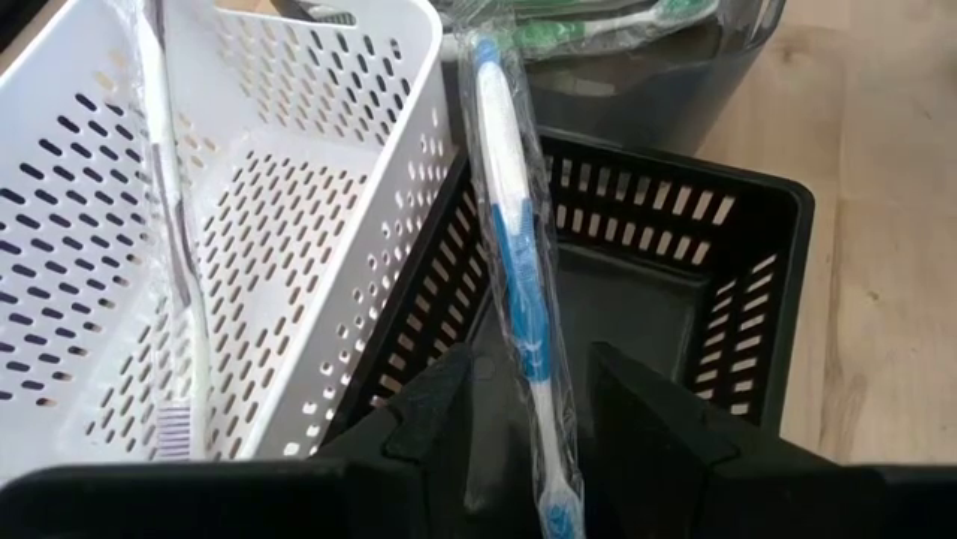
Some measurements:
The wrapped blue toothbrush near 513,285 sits 4.6 cm from the gripper's fingertips.
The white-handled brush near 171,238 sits 14.6 cm from the gripper's fingertips.
